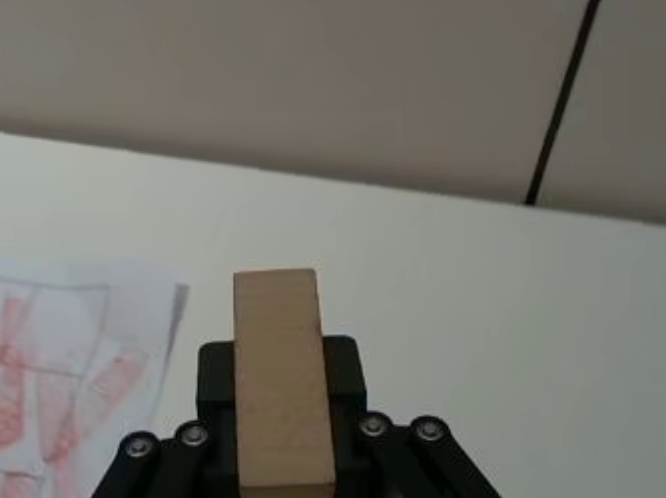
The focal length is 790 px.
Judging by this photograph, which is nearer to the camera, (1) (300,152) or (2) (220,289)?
(2) (220,289)

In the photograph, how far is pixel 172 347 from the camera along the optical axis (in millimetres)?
308

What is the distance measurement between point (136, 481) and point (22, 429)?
6.41 inches

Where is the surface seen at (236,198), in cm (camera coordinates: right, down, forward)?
(-4.5, -2.4, 36.2)

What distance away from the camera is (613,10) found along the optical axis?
320mm

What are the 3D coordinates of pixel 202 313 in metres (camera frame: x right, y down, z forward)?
(-0.053, 0.026, 0.319)

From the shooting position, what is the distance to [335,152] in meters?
0.378

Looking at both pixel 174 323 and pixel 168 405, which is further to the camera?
pixel 174 323

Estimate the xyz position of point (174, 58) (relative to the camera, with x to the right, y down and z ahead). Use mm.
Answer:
(-73, -88, 351)

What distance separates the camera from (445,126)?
0.364 meters

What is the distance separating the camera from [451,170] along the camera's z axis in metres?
0.380

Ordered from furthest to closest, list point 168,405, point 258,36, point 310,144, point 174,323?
point 310,144 → point 258,36 → point 174,323 → point 168,405

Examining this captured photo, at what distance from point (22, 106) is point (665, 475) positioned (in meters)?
0.321

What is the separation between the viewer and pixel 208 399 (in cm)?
15.3

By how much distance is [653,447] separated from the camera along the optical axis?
30.7 centimetres

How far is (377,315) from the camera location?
329 millimetres

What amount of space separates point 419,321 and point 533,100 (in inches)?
4.38

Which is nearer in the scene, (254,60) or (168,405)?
(168,405)

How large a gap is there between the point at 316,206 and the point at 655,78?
156mm

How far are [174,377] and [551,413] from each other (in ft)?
0.468

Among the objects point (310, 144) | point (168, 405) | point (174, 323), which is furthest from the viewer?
point (310, 144)

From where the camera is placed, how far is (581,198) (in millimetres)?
384

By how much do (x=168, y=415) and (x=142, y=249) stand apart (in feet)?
0.260
